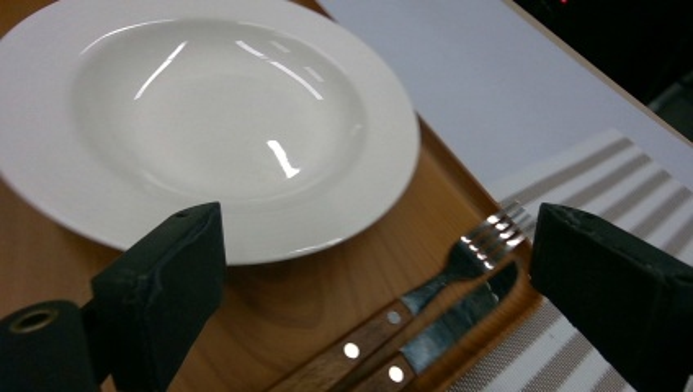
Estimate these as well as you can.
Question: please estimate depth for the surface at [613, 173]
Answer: 12.7 inches

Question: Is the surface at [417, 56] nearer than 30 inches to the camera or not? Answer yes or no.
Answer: Yes

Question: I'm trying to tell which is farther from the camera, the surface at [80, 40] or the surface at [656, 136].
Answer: The surface at [656, 136]

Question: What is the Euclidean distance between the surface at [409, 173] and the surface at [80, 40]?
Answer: 7.5 inches

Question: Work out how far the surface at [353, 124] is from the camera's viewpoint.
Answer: 8.7 inches

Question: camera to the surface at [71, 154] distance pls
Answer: 6.0 inches

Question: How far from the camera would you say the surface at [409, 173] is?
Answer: 7.4 inches

